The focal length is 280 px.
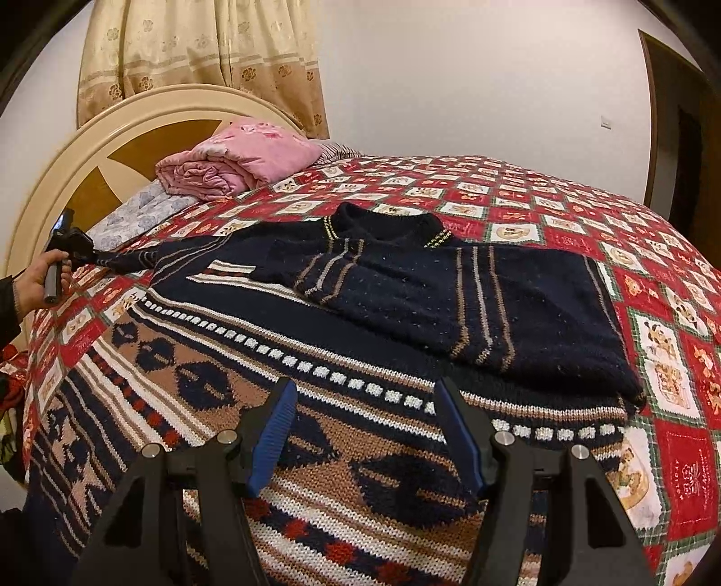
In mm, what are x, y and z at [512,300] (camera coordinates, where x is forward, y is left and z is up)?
(209, -125, 8)

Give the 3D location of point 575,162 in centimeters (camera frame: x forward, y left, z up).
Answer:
(131.3, -150.1, 104.9)

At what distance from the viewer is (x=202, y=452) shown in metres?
0.063

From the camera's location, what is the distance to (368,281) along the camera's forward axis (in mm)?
254

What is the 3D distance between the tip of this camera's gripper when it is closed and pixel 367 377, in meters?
0.049

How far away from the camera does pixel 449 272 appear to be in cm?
26.3

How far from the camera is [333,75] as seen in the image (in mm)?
1385

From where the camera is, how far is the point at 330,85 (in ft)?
4.680

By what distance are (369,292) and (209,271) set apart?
0.213 meters

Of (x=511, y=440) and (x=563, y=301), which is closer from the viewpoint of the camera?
(x=511, y=440)

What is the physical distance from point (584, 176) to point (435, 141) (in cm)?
113.8

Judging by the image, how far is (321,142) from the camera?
1.244 metres

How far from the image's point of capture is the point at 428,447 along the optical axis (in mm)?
132

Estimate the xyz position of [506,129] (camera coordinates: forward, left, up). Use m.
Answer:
(1.388, -0.965, 1.222)

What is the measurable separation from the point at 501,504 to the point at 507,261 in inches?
9.86

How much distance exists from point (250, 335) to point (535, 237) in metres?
0.375

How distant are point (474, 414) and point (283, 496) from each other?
102mm

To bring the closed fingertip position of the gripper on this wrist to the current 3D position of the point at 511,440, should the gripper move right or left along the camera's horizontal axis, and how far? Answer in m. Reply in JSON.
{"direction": "right", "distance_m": 0.044}

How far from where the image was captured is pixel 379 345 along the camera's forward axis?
20.0cm

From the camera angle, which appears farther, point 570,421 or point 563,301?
point 563,301

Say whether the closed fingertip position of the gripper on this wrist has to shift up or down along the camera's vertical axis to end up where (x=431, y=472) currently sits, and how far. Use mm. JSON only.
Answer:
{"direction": "down", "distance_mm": 45}

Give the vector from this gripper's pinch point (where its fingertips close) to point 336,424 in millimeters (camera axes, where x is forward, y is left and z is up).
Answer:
(20, 16, -29)

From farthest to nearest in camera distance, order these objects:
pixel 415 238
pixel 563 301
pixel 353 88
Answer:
pixel 353 88 > pixel 415 238 > pixel 563 301

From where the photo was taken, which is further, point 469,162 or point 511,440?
point 469,162

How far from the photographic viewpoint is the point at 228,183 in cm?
73.6

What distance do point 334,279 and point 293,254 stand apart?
87mm

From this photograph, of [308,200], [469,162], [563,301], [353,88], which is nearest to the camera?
[563,301]
